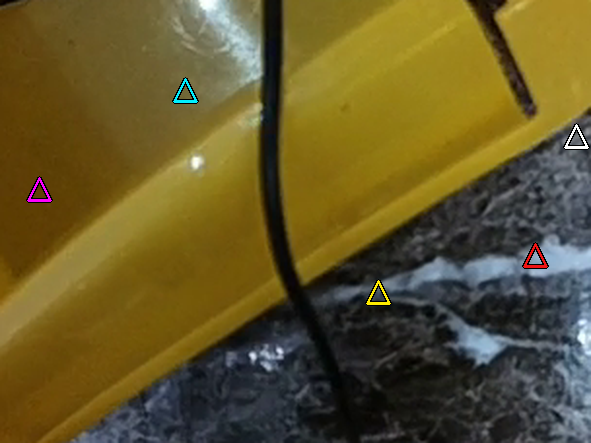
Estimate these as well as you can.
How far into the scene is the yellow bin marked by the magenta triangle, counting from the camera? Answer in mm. 118
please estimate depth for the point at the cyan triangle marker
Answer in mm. 108
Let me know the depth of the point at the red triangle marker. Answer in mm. 106
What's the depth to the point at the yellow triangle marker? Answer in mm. 113
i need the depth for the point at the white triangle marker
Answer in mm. 100
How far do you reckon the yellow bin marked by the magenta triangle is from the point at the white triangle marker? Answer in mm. 95
